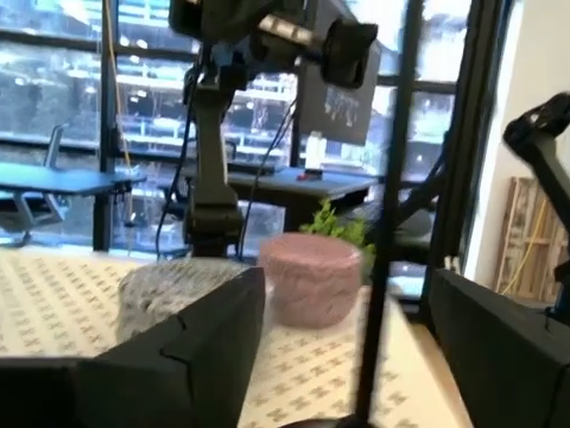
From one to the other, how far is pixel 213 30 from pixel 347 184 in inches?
35.23

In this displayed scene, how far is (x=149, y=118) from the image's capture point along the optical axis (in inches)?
128.94

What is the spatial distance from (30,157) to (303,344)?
3.81 metres

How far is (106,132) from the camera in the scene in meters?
3.29

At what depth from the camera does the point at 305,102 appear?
3.110ft

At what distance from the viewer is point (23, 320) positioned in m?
0.20

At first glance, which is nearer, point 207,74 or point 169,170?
point 207,74

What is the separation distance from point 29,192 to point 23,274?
185.1cm

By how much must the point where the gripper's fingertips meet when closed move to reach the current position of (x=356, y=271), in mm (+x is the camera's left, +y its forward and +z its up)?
(-23, 107, -13)

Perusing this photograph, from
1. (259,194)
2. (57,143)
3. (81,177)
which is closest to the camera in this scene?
(259,194)

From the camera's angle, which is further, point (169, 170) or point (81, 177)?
point (169, 170)

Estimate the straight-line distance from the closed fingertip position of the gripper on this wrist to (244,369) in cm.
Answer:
3.8

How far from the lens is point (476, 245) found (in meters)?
3.17

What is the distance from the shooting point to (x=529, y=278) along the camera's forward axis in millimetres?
3046

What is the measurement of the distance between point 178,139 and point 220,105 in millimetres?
2856

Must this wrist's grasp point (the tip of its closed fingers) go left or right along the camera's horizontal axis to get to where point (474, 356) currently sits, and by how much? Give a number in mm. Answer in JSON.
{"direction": "right", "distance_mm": 23}

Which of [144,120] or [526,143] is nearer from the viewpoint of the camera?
[526,143]

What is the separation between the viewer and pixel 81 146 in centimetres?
330.7

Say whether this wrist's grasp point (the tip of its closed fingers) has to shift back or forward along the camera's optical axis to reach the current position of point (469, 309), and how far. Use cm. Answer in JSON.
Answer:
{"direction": "back", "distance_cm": 2.8}

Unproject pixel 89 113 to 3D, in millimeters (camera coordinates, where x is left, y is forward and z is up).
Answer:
(1599, 3262, 824)

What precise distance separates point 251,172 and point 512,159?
2708 millimetres

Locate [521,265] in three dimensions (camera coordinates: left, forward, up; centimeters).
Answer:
(-197.1, 304.8, -43.0)

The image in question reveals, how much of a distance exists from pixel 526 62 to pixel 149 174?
3.07m

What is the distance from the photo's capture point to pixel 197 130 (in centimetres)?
59.4

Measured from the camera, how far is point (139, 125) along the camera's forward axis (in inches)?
129.34

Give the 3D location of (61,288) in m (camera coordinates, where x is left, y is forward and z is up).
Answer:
(0.136, 0.241, -0.045)

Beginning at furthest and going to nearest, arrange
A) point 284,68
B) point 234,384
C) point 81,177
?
1. point 81,177
2. point 284,68
3. point 234,384
